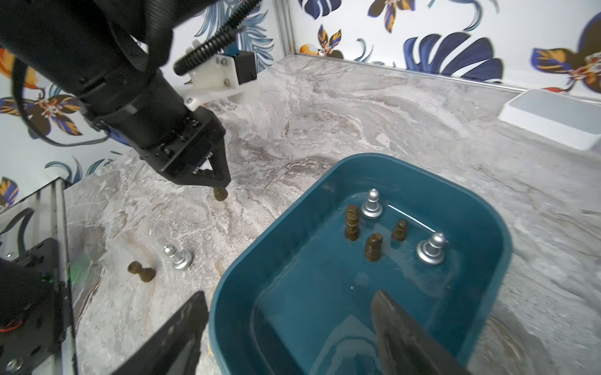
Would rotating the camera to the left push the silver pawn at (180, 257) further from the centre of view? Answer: No
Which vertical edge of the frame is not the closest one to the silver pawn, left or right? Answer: Right
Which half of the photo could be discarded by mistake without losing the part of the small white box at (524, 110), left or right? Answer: Left
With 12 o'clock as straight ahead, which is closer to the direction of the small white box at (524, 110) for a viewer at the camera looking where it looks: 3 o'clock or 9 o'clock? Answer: 3 o'clock
